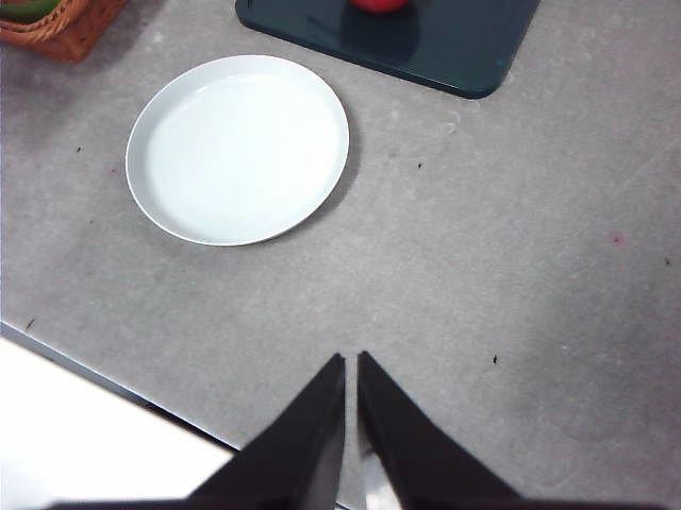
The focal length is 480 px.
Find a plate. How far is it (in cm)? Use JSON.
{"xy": [237, 149], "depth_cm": 41.2}
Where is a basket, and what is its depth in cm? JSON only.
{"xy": [62, 36], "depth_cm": 42.7}
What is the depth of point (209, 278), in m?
0.372
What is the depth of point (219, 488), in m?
0.068
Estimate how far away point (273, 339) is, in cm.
35.1
